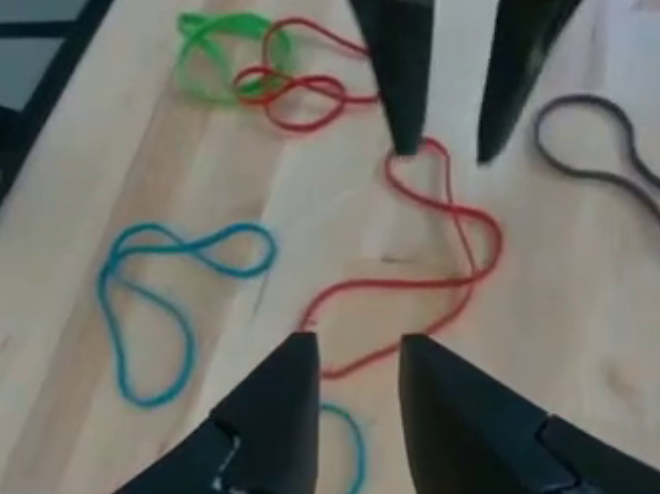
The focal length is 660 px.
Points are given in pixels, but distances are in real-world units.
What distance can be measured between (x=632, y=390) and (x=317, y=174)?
0.491 feet

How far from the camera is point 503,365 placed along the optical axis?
22.9cm

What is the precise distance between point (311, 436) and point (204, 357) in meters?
0.18

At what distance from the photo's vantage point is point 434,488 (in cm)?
8.7

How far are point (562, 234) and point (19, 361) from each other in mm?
225

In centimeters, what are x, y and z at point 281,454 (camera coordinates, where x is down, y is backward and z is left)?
(2.1, -6.6, 0.5)

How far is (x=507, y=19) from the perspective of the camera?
0.623 ft

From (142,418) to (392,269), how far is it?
11.2 centimetres

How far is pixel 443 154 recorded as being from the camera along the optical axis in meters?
0.28

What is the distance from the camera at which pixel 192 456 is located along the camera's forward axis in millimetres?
65

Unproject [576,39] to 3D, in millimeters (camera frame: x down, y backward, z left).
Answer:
(-92, -297, -109)

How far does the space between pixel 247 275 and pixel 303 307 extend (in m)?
0.03

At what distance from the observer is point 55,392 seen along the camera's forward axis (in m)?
0.26

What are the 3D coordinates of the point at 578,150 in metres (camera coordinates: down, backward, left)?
(-0.039, -0.267, -0.099)

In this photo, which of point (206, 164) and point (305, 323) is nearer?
point (305, 323)

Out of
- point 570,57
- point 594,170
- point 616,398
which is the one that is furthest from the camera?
point 570,57

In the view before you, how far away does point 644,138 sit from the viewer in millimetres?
263

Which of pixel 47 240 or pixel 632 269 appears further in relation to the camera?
pixel 47 240

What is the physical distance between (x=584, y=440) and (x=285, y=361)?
40 millimetres

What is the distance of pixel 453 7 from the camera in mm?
325

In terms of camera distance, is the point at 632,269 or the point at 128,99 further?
the point at 128,99

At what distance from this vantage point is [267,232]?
10.98 inches

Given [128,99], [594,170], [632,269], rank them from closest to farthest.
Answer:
[632,269] < [594,170] < [128,99]
